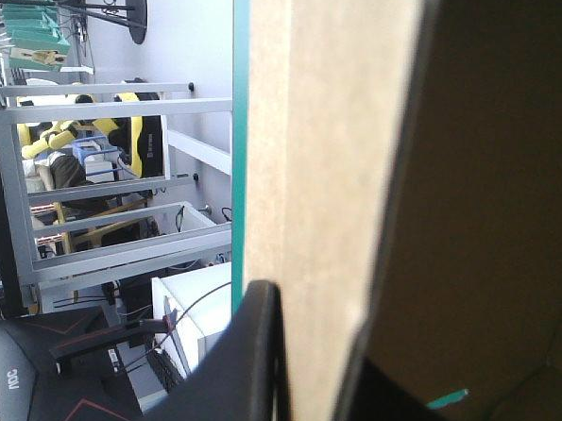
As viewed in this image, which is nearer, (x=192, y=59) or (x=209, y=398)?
(x=209, y=398)

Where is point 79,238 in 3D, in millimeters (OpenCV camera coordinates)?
(-1122, 154, 2628)

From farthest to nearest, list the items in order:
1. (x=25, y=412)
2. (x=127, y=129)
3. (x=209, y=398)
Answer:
(x=127, y=129) → (x=25, y=412) → (x=209, y=398)

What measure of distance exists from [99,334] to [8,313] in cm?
32.0

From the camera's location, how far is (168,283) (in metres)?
1.639

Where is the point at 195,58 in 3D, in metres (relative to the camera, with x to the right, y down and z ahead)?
(-0.411, -0.740, 2.239)

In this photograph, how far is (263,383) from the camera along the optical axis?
75 mm

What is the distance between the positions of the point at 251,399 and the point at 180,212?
2.534 metres

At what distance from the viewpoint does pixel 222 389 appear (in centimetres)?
7.2

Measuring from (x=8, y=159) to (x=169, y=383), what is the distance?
0.897 metres

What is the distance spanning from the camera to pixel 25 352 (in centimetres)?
143.8

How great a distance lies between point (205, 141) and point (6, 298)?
1.137m

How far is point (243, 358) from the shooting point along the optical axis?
0.082 m

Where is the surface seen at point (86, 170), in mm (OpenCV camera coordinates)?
(-1185, -246, 2851)

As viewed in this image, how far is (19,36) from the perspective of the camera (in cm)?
271.3

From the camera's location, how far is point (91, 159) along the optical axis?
9.376 ft

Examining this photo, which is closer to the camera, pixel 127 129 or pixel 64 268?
pixel 64 268

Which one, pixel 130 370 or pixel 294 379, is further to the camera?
pixel 130 370

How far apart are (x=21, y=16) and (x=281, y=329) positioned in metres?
3.230

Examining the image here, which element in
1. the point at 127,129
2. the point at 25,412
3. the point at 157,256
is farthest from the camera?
the point at 127,129

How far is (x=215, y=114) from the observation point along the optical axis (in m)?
2.157

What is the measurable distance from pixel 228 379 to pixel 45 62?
10.716ft

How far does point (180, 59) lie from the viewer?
2.393 metres
